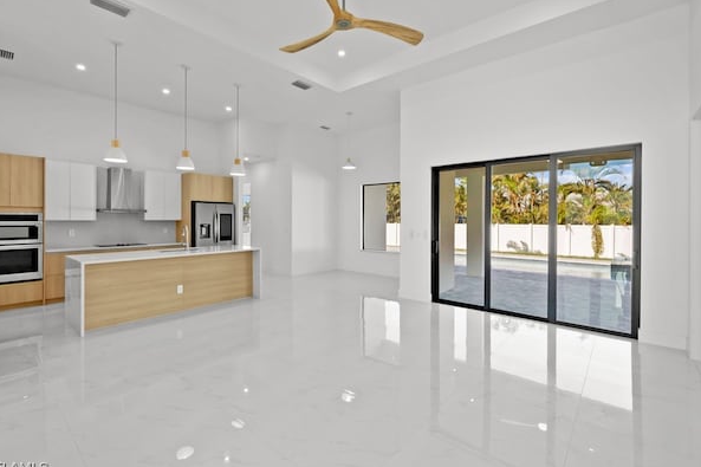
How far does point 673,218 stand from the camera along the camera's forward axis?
3738 mm

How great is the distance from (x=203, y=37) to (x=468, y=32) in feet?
10.4

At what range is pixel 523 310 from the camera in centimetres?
488

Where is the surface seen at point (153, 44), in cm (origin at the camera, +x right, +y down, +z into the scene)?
(-243, -232, 440)

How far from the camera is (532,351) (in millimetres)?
3598

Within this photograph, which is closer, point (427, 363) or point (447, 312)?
point (427, 363)

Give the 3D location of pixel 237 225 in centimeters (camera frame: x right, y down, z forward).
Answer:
(-250, -18, 794)

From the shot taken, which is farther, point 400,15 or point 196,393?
point 400,15

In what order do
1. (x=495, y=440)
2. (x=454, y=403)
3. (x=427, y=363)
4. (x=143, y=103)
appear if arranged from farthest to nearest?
(x=143, y=103) > (x=427, y=363) > (x=454, y=403) > (x=495, y=440)

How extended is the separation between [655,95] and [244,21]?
4591 mm

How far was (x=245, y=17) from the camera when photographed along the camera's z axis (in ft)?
13.7

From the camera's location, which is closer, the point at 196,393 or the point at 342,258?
the point at 196,393

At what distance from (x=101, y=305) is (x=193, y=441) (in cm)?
285

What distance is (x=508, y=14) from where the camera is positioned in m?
4.12

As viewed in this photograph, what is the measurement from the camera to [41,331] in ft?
13.4

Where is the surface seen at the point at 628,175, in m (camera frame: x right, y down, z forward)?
(3.10, -0.65, 4.10)

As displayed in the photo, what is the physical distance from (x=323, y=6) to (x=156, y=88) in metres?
3.44

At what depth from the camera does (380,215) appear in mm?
8664

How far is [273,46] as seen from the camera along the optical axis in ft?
16.1

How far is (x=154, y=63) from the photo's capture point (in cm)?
495

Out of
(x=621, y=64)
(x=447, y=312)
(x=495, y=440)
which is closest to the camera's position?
(x=495, y=440)

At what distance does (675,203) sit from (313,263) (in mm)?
6556

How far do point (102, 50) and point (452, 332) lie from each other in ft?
18.2
